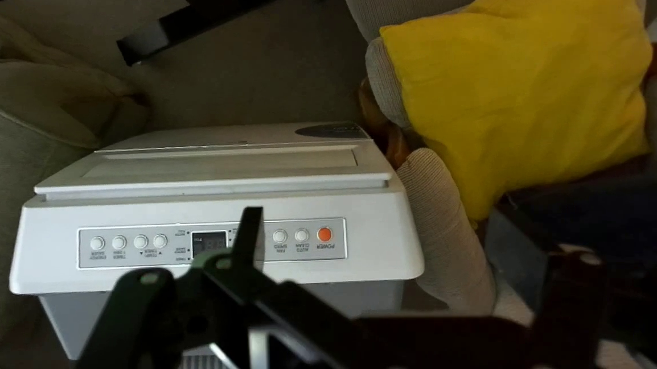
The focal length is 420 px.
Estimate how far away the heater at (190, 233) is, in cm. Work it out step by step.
Real size ≈ 46.9 cm
Endpoints: (12, 260), (408, 202)
Size in the image = √((408 − 12)² + (260 − 202)²) = 400 px
Depth = focal length × real size ÷ size in the image = 420 × 46.9 ÷ 400 = 49.2 cm
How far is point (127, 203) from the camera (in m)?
0.495
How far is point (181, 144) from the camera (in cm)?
70.3
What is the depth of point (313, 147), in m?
0.624
